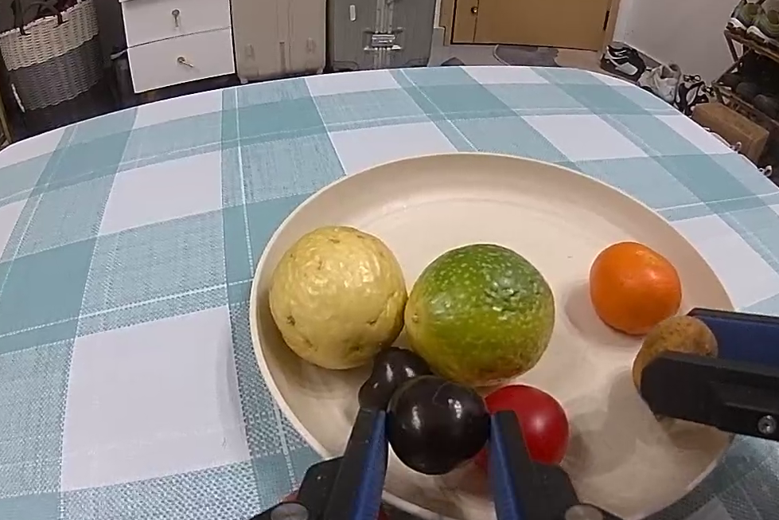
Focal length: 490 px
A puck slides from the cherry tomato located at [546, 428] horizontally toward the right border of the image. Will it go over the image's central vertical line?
No.

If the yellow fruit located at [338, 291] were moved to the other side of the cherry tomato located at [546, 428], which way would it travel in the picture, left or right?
Right.

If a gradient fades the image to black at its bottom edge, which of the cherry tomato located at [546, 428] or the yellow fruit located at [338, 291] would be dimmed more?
The cherry tomato.

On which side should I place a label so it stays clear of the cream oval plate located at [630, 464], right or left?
Left.

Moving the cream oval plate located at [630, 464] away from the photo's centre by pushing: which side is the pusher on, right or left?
Left.

